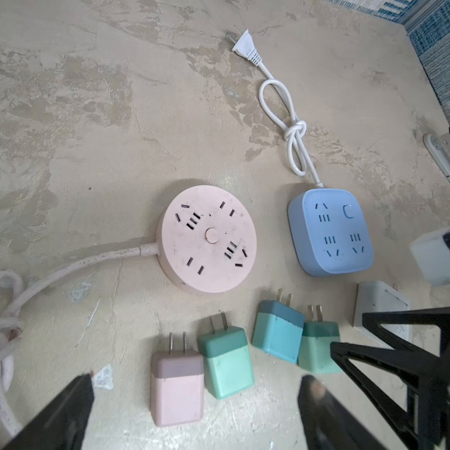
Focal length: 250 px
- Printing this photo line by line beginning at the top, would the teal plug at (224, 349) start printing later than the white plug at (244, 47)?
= yes
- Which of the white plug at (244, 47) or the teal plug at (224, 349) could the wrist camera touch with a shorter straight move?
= the teal plug
